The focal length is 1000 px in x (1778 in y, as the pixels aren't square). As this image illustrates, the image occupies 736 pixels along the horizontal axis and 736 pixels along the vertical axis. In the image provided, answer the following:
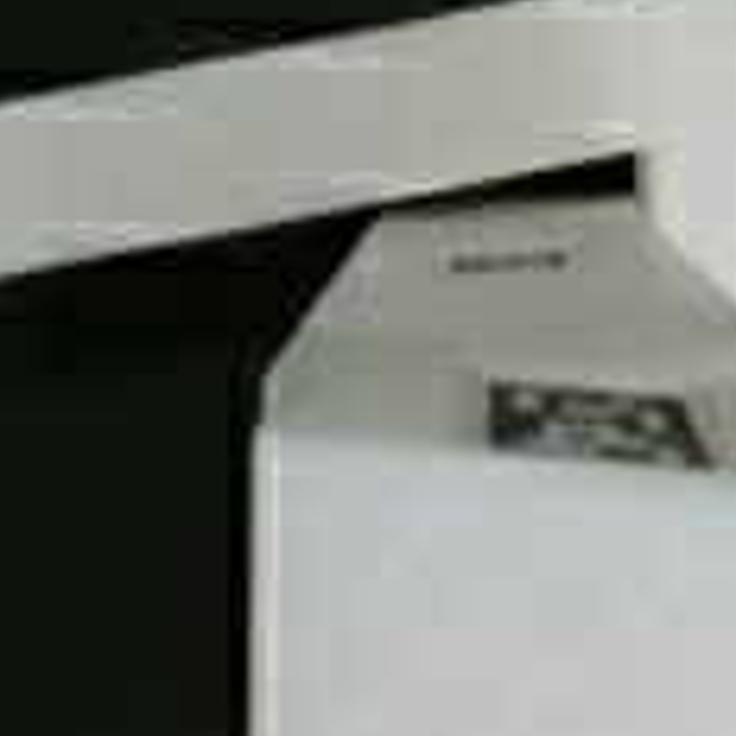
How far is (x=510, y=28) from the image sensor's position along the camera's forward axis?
0.209m

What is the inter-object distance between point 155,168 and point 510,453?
0.149 metres

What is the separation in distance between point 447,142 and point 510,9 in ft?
0.067

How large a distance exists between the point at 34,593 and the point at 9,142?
0.237ft

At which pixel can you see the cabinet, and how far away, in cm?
[612, 732], 8.2 cm

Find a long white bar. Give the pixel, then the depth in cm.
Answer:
(345, 130), 21.5 cm

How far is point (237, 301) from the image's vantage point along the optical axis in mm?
251

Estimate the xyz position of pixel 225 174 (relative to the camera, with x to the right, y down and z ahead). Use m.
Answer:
(-0.030, -0.023, 0.218)

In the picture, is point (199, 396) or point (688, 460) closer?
point (688, 460)

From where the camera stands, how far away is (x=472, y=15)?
0.210 meters

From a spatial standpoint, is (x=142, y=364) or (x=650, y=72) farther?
(x=142, y=364)

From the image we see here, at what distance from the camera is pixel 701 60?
207 mm

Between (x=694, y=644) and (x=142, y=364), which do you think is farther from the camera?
(x=142, y=364)

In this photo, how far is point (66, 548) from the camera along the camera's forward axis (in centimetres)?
26.2

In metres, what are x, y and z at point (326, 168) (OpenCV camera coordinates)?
(-0.009, -0.024, 0.216)

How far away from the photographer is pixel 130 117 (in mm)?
219

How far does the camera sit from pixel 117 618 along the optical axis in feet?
0.859

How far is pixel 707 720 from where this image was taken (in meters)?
0.081
